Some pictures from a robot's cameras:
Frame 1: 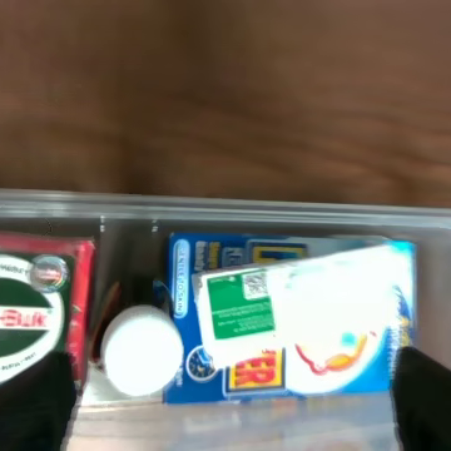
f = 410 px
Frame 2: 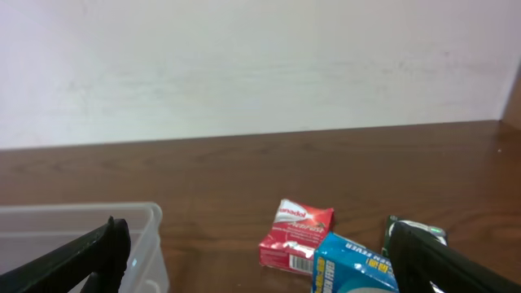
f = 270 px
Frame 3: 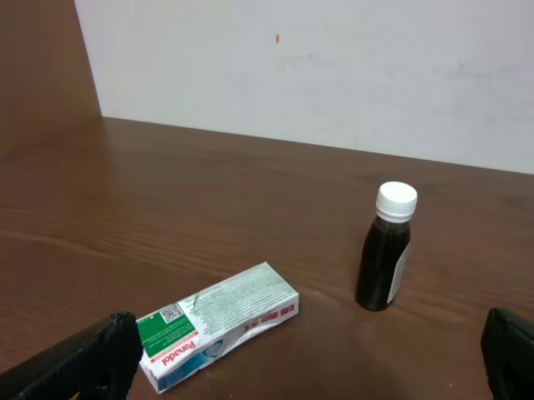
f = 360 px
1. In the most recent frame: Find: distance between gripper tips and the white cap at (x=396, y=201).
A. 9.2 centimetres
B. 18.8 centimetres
B.
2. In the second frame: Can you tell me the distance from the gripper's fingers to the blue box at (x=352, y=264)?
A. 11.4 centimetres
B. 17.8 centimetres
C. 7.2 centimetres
A.
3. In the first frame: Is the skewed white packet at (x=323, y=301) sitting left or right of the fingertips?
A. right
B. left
A.
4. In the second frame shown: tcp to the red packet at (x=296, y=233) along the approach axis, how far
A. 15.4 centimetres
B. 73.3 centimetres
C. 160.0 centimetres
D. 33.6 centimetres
A.
